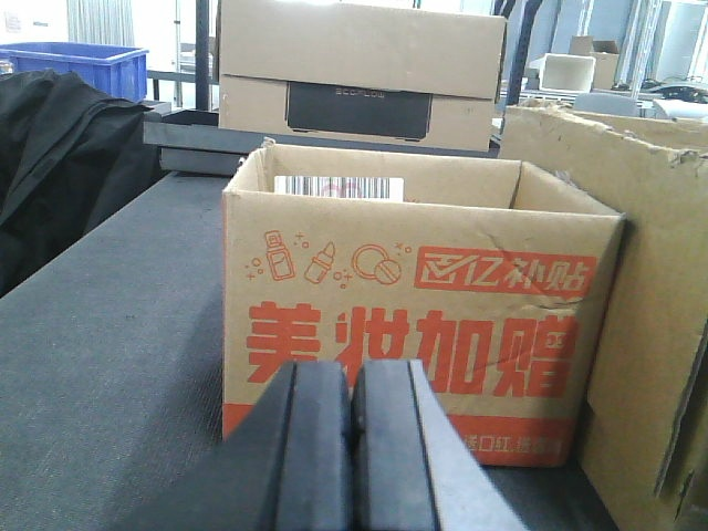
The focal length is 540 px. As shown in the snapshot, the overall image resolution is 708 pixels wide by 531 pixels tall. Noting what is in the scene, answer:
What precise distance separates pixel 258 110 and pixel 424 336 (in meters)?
0.72

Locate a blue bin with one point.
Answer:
(77,61)

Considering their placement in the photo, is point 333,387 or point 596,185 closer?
point 333,387

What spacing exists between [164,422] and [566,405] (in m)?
0.23

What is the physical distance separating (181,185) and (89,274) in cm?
35.6

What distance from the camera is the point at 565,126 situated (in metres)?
0.36

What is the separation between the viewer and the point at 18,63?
1.30 m

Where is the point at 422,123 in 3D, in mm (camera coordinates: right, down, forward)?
(137, -201, 932)

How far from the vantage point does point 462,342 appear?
283mm

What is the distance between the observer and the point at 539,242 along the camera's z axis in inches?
10.46

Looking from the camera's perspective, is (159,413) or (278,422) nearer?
(278,422)

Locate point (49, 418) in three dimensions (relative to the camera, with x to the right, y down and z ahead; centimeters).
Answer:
(-17.5, 10.6, 32.8)

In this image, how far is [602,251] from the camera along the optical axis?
271 millimetres

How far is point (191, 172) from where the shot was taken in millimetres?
912

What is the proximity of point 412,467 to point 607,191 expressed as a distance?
27.1cm

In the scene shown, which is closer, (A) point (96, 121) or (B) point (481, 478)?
(B) point (481, 478)

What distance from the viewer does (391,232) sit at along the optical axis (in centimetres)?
26.0

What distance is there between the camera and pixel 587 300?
11.03 inches
